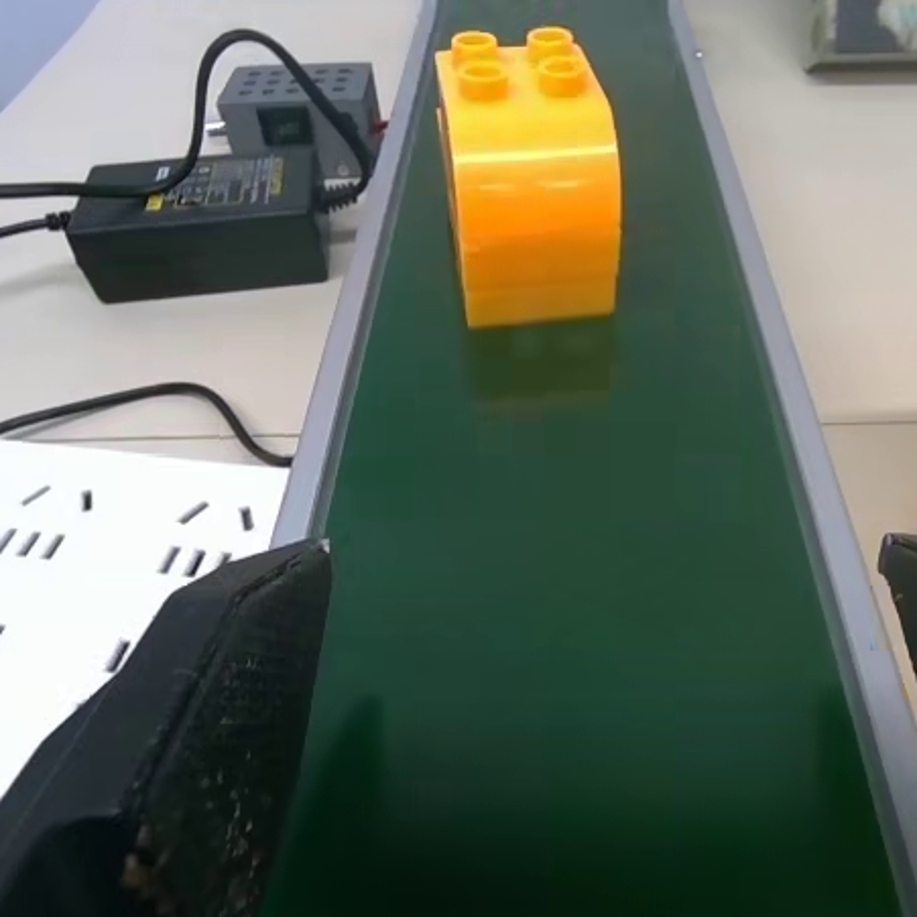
(1) the block broader than 7 centimetres
Solution: nope
(2) Length of the block (longest side) in cm? Tell me briefly.
Solution: A ruler laid along the block would read about 6.3 centimetres.
(3) What depth does the camera see the block at in cm? Tell me briefly.
Solution: The range from the camera to the block is 15.8 centimetres.
